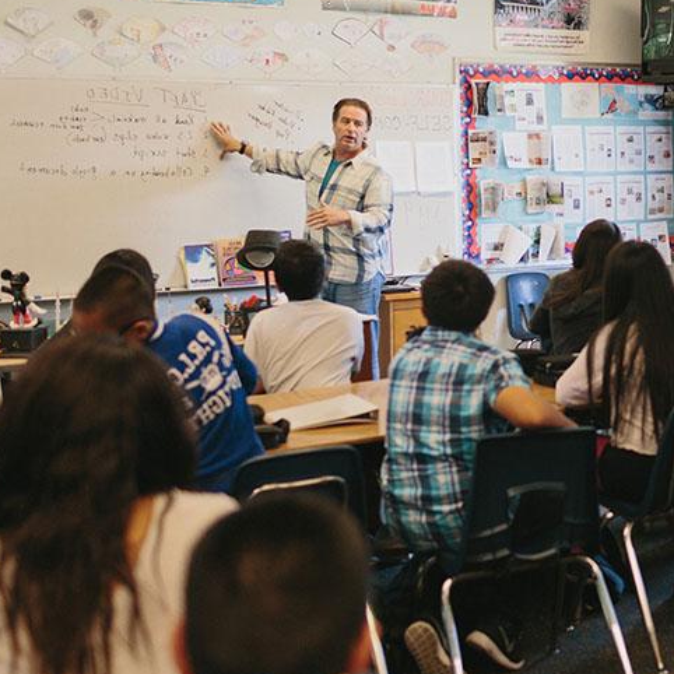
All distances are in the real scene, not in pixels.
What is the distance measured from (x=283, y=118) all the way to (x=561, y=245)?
205 cm

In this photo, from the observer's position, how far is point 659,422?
138 inches

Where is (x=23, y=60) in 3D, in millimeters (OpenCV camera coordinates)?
(-1522, -1340, 5695)

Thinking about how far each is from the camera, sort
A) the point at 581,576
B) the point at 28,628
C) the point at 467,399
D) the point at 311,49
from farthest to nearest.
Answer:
1. the point at 311,49
2. the point at 581,576
3. the point at 467,399
4. the point at 28,628

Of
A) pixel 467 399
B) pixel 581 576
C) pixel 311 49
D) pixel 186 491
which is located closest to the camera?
pixel 186 491

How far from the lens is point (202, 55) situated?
6.12 metres

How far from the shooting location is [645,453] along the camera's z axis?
139 inches

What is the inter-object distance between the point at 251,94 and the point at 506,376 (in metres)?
3.59

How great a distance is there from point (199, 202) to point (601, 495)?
319cm

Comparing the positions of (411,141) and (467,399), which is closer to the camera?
(467,399)

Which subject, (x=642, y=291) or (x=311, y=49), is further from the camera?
(x=311, y=49)

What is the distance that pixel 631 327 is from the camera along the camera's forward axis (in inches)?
138

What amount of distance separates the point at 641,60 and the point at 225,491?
552 cm

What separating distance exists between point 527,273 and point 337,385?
3.33m

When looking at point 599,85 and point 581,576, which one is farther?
point 599,85

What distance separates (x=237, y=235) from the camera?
6.30 metres

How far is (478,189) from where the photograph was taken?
7.05m

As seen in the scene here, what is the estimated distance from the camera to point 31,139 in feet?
18.8

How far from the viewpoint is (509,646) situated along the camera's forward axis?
3.37 metres

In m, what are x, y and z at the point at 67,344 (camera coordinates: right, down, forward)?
(-0.37, 0.01, 1.62)

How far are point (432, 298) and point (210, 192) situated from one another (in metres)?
3.30

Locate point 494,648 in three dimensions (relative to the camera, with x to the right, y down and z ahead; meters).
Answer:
(0.44, 0.88, 3.34)

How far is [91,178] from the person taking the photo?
590 centimetres
